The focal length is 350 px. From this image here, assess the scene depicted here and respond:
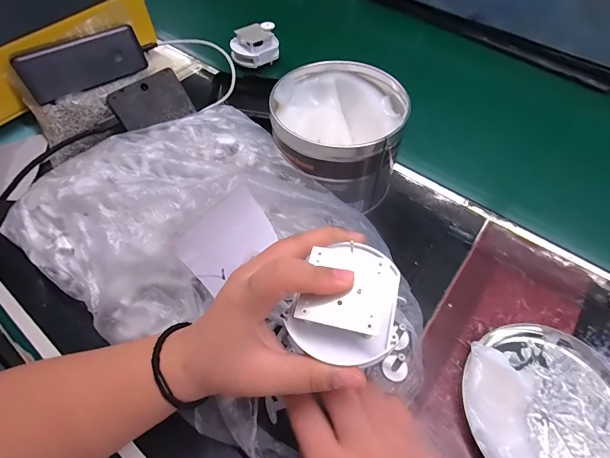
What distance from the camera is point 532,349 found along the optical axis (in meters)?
0.291

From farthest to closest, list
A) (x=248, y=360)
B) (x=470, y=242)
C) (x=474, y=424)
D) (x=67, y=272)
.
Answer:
(x=470, y=242)
(x=67, y=272)
(x=474, y=424)
(x=248, y=360)

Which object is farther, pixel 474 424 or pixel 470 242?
pixel 470 242

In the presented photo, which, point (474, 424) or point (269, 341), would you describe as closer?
point (269, 341)

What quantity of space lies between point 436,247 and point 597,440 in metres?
0.185

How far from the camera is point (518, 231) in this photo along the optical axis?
0.362 metres

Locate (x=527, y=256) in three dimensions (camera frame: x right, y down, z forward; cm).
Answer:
(21.9, 2.7, 34.2)

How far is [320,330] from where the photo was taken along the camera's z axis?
0.641 feet

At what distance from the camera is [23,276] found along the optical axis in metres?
0.327

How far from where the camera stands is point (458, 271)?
13.10 inches

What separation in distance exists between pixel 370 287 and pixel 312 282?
0.031m

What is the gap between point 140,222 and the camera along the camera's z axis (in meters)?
0.270

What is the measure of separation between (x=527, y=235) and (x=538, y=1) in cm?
52.8

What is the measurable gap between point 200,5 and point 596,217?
1.354 metres

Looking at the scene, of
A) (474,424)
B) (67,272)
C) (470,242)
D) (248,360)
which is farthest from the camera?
(470,242)

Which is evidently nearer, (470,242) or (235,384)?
(235,384)

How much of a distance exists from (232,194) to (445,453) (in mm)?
244

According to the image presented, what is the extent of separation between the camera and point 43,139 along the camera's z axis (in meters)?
0.418

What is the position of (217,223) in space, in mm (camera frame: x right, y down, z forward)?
(-68, -4, 271)

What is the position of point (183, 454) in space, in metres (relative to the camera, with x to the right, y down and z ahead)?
(-0.086, 0.161, 0.248)

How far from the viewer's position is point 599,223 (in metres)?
0.713

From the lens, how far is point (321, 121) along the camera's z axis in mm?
353

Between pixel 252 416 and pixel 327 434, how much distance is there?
0.070 metres
